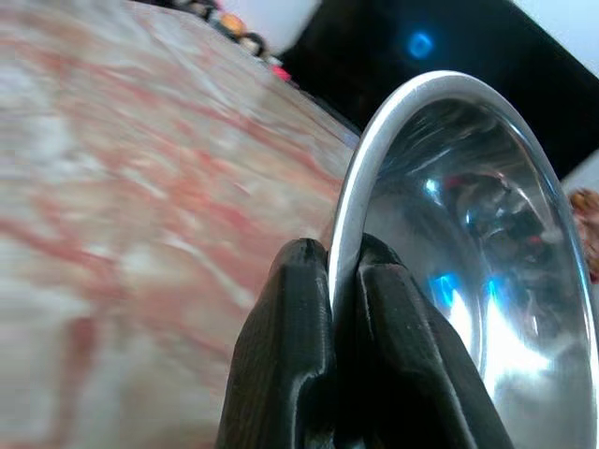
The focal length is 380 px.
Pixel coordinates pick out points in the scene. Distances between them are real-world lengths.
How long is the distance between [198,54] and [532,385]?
62.2 cm

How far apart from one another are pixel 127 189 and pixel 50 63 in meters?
0.160

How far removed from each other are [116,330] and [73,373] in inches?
1.09

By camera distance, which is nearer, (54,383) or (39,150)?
(54,383)

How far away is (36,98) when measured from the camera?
10.89 inches

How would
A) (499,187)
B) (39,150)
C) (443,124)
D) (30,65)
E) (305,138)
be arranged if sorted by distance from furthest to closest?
(305,138) → (30,65) → (39,150) → (499,187) → (443,124)

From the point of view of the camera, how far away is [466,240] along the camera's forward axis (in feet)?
0.568

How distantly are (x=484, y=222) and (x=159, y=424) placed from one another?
0.550ft

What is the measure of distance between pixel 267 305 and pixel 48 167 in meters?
0.233

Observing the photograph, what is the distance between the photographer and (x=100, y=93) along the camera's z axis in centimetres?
33.8

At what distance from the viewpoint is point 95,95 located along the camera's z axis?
328 mm

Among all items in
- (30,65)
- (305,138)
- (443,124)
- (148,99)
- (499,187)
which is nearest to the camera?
(443,124)

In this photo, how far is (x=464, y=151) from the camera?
15.3 centimetres

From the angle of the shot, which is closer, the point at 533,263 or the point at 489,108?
the point at 489,108

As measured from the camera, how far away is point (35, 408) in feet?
0.463

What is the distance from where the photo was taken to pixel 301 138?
23.68 inches

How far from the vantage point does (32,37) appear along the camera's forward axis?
1.113 feet

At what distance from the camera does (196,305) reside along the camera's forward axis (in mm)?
223

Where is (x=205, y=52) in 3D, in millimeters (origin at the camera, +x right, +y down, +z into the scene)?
(-165, -292, 644)

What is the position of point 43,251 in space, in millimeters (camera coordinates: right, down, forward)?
(-131, 14, 191)

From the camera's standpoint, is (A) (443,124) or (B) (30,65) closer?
(A) (443,124)

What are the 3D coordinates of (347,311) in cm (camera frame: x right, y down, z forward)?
(0.9, 1.8, 7.6)

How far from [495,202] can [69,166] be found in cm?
25.2
